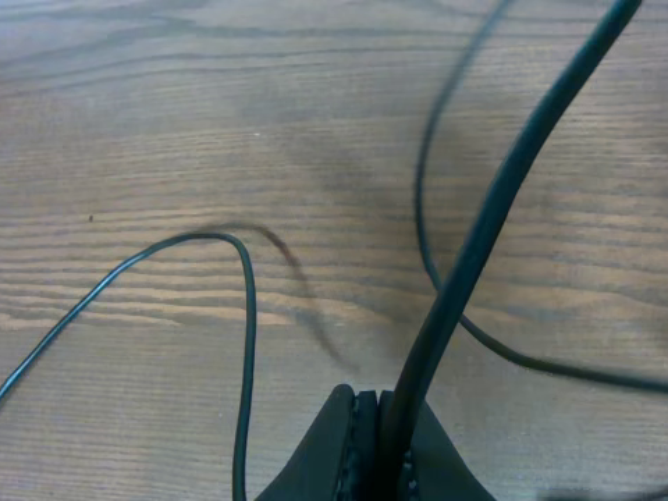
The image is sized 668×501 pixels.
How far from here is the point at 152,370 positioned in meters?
0.29

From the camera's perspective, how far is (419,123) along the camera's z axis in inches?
11.81

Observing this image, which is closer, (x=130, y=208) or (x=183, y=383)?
(x=183, y=383)

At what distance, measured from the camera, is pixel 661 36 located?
277mm

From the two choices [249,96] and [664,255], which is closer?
[664,255]

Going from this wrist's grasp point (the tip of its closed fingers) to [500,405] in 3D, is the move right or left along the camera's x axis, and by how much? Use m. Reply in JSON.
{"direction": "right", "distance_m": 0.082}

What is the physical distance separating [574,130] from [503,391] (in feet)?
0.55

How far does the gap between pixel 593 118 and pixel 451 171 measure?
96mm

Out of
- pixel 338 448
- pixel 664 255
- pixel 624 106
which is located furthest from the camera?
pixel 624 106

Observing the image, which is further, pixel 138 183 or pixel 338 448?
pixel 138 183

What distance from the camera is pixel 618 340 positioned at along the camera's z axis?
23.1cm

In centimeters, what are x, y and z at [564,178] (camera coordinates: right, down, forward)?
(14.2, -4.4, 26.5)

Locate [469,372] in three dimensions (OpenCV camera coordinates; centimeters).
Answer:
(7.6, 6.8, 24.5)

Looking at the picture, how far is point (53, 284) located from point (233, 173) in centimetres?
14.5

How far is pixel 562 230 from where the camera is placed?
0.26 m

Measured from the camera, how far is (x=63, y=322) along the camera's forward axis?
317 mm

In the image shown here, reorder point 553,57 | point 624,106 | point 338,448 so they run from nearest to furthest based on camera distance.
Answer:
point 338,448 < point 624,106 < point 553,57

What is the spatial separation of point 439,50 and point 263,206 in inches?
6.50

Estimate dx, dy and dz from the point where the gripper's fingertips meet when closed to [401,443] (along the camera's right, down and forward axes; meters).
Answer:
(0.003, -0.002, -0.022)

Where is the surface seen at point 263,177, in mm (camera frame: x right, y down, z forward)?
(-47, -50, 315)

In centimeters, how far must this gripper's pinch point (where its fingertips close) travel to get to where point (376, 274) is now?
18.2

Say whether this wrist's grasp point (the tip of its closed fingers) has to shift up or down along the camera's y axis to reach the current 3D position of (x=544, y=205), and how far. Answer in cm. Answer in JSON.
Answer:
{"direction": "up", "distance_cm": 6.1}

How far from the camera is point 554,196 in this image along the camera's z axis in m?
0.26

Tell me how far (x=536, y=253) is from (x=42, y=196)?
0.35m

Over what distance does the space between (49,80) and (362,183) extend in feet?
0.94

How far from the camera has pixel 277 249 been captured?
296 mm

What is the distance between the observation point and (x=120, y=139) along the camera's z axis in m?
0.36
